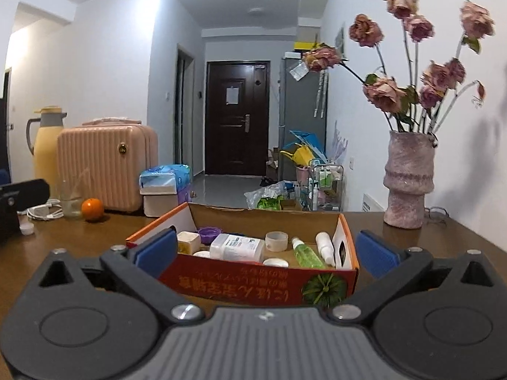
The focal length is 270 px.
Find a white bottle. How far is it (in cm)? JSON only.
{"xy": [237, 248], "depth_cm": 42.5}
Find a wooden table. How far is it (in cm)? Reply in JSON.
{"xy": [450, 251], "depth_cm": 46.8}
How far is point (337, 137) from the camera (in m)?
2.522
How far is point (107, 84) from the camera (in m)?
2.673
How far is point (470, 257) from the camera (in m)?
0.072
